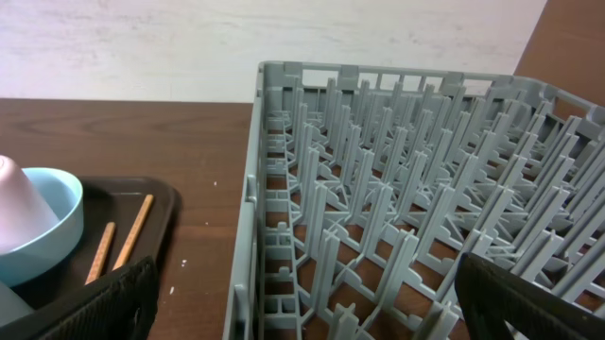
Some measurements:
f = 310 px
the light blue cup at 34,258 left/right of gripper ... left
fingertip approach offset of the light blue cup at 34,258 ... 0.11 meters
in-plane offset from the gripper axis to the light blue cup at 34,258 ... left: 0.21 meters, down: 0.09 meters
